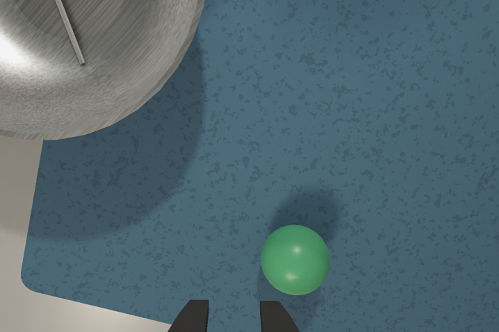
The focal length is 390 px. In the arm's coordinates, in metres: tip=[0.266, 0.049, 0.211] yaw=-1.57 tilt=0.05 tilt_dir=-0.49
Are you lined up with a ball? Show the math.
Ball: at (295, 260)
Spot straight below the gripper: (231, 193)
Error right in the picture ≈ 0.037 m
Error up in the picture ≈ -0.026 m
Picture right, in the arm's axes = (cos(yaw), sin(yaw)) = (cos(-1.57), sin(-1.57)) = (0.001, -1.000)
Picture up, in the arm's axes = (-sin(yaw), cos(yaw)) = (1.000, 0.001)
Move = error right × picture right + error up × picture up = 0.037 × (0.001, -1.000) + (-0.026) × (1.000, 0.001) = (-0.026, -0.037) m
New position = tip + move = (0.266, 0.049) + (-0.026, -0.037) = (0.240, 0.012) m
Distance to move = √((-0.026)² + (-0.037)²) = 0.045 m
Lined up (within 0.02 m)? 0.045 ≥ 0.02, so no
